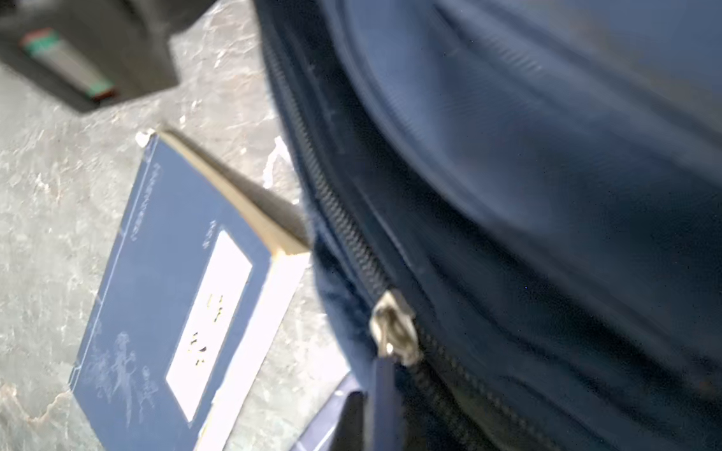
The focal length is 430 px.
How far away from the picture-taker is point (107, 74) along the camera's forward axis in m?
0.090

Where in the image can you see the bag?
(655, 116)

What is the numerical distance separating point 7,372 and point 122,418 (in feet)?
0.588

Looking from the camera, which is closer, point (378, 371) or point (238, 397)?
point (378, 371)

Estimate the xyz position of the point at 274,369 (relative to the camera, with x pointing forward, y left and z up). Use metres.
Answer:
(0.235, 0.044, -0.067)

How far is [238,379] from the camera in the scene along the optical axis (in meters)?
0.236

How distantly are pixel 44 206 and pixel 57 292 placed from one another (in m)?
0.063

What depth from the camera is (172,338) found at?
25.4cm

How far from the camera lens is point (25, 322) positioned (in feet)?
1.212

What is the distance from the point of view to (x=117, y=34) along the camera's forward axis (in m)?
0.080

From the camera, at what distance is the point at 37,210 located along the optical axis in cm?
35.1

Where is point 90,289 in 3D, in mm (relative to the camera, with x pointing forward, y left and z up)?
(319, 189, -39)

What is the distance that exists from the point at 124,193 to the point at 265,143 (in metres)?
0.126

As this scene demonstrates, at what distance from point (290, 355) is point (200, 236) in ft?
0.249

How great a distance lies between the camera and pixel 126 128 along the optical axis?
286 mm

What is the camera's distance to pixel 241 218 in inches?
8.64

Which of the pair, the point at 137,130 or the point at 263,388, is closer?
the point at 263,388

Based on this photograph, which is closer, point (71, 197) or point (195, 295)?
point (195, 295)
